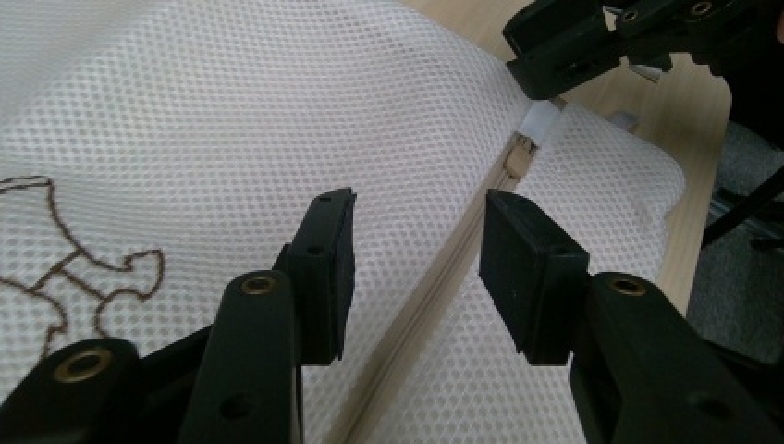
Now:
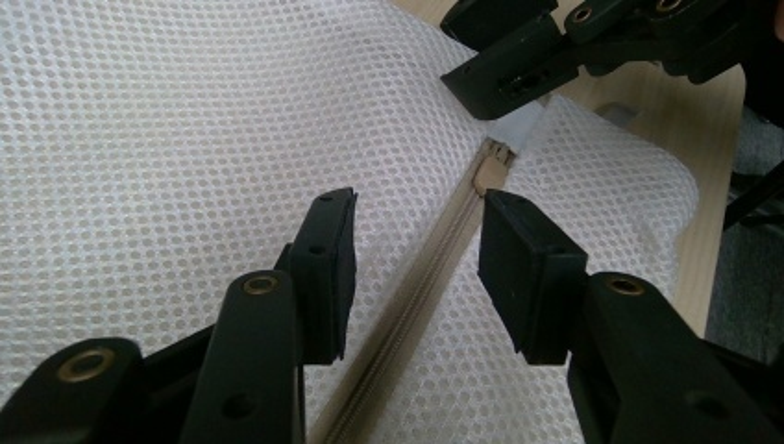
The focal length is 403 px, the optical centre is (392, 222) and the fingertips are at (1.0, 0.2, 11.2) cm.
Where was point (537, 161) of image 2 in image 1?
[554, 151]
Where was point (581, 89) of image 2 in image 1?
[591, 99]
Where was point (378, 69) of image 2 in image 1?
[430, 76]
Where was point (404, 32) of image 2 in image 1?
[451, 48]
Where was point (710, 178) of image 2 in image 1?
[698, 174]
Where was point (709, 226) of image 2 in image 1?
[695, 215]
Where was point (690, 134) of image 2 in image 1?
[682, 138]
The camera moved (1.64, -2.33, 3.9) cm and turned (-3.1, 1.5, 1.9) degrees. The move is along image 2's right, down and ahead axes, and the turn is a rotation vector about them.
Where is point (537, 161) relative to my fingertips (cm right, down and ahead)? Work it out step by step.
Same point in image 1: (554, 151)
Lens distortion: small
With the camera's turn undone = (554, 151) rotated by (3.1, -1.5, -1.9) degrees = (541, 124)
Disparity in y = 124 - 161 = -37 px
Pixels from centre = 124 - 222 = -98 px
Depth = (focal length * move down - pixels from centre * move ahead) / disparity = (403 * (-2.33) - (-98) * 3.9) / (-37) = (-938.99 - (-382.2)) / (-37) = -556.79 / (-37) = 15.0 cm
Right of the camera = (x - centre x) * depth / focal length = (537 - 392) * 15.0 / 403 = 5.4 cm
Down from the camera = (y - centre y) * depth / focal length = (161 - 222) * 15.0 / 403 = -2.3 cm
Offset = (right, down, depth) - fingertips = (5.4, -2.3, 15.0) - (1.0, 0.2, 11.2) = (4.4, -2.5, 3.8) cm
Is that point where the fingertips would close? no
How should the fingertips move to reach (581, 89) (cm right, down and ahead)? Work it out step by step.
Same point in image 1: (591, 99)
Lens distortion: small
With the camera's turn undone = (591, 99) rotated by (3.1, -1.5, -1.9) degrees = (577, 70)
Disparity in y = 70 - 89 = -19 px
Pixels from centre = 70 - 222 = -152 px
Depth = (focal length * move down - pixels from centre * move ahead) / disparity = (403 * (-2.33) - (-152) * 3.9) / (-19) = (-938.99 - (-592.8)) / (-19) = -346.19 / (-19) = 18.2 cm
Right of the camera = (x - centre x) * depth / focal length = (581 - 392) * 18.2 / 403 = 8.5 cm
Down from the camera = (y - centre y) * depth / focal length = (89 - 222) * 18.2 / 403 = -6.0 cm
Offset = (right, down, depth) - fingertips = (8.5, -6.0, 18.2) - (1.0, 0.2, 11.2) = (7.5, -6.2, 7.0) cm
Is that point where the fingertips would close? no
